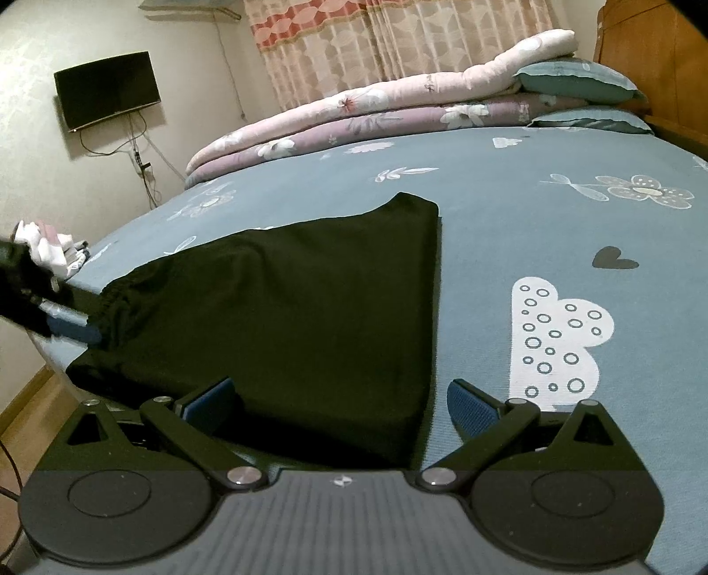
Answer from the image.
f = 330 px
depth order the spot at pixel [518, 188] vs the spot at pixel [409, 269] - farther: spot at pixel [518, 188]
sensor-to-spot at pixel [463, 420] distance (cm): 11.6
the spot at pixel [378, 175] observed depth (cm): 57.3
